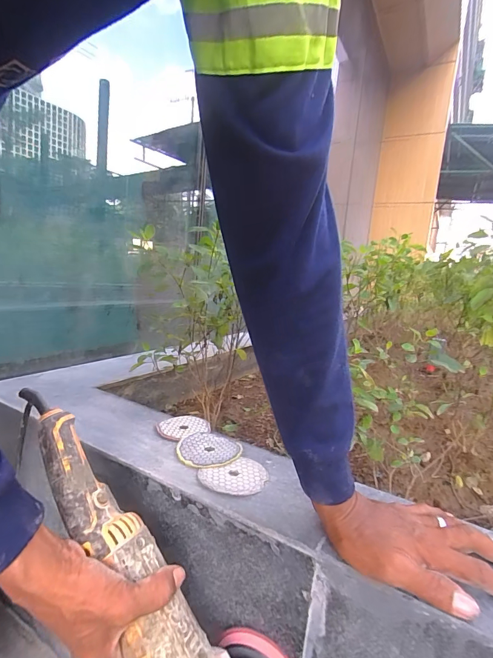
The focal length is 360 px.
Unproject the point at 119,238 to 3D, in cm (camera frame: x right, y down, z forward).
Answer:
(-53.4, -37.9, 149.9)

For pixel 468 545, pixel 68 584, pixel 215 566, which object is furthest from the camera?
pixel 215 566

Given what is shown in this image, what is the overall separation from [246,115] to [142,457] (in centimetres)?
41.7

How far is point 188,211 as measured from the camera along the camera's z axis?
68.01 inches

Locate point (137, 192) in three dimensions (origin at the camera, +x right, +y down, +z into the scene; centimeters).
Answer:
(-48.0, -60.0, 157.3)

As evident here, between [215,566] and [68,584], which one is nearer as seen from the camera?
[68,584]

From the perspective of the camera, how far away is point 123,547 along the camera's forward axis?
12.95 inches

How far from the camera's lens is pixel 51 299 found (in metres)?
1.287

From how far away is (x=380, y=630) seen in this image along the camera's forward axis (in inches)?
12.22

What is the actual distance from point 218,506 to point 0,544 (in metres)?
0.201

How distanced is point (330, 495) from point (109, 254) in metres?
1.363

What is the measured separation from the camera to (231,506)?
39.2 cm

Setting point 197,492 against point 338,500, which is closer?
point 338,500

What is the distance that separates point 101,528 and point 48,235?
1.281 m

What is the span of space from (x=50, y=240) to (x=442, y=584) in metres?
1.469

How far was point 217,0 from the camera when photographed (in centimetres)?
22.0

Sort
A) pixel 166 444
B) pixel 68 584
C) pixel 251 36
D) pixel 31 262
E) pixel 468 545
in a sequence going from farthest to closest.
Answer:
pixel 31 262
pixel 166 444
pixel 468 545
pixel 68 584
pixel 251 36

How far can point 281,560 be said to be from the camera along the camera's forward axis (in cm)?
35.5

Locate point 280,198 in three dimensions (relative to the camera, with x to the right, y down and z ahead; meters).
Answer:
(0.024, -0.093, 0.256)

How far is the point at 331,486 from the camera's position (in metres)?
0.326

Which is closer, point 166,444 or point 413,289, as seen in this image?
point 166,444

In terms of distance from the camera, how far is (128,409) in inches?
24.57

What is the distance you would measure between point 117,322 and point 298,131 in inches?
55.35
